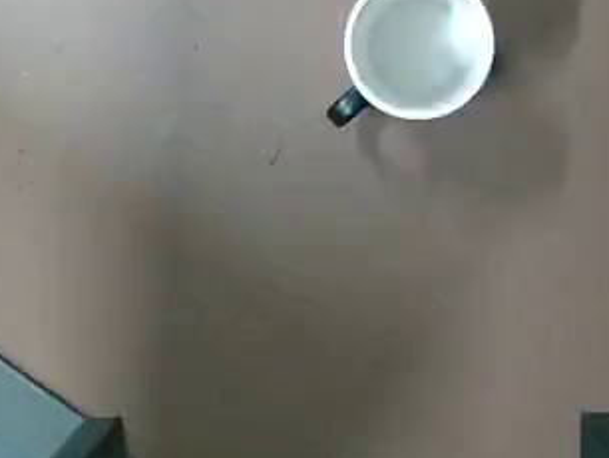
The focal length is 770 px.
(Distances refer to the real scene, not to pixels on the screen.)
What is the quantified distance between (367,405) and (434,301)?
99 mm

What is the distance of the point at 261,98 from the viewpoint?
1.906 ft

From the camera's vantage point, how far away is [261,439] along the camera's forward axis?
63.4cm

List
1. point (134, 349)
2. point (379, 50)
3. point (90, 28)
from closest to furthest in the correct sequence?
point (379, 50) → point (90, 28) → point (134, 349)

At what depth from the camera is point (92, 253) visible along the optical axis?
62.0cm

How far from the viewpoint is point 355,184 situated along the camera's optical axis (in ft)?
1.922

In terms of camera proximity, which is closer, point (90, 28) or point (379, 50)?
point (379, 50)

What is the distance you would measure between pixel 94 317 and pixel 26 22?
9.03 inches

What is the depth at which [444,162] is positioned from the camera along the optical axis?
1.885 ft

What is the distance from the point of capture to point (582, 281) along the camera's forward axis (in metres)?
0.580

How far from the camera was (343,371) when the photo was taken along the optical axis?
2.021ft

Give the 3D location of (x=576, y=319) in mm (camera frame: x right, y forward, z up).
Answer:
(211, 586, -71)

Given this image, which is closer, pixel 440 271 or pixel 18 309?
pixel 440 271

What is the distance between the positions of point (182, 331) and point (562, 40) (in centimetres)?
36.6

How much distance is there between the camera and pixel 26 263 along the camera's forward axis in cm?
62.7

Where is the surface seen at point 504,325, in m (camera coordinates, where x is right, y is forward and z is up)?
(0.156, 0.594, -0.075)

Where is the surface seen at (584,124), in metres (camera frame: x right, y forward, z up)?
(0.210, 0.555, 0.078)

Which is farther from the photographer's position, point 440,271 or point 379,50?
point 440,271

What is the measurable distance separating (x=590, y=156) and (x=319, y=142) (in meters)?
0.205

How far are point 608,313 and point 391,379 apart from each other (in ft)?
0.579

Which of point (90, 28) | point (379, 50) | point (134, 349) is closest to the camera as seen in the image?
point (379, 50)

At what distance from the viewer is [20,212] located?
0.620 m

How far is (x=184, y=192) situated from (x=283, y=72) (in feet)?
0.390
